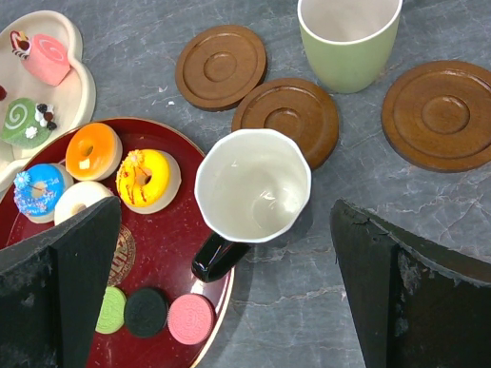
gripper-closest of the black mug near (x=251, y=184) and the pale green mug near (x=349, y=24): black mug
